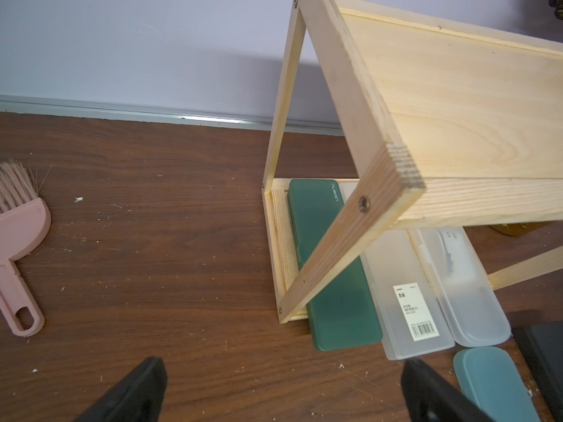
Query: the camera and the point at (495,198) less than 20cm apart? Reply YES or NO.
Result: YES
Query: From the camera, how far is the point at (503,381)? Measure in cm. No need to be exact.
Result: 27
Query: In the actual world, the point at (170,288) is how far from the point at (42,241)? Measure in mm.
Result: 148
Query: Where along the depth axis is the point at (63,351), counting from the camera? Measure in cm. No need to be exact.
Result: 22
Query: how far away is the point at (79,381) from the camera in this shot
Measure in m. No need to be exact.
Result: 0.21
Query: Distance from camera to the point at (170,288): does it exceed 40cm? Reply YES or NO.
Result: NO
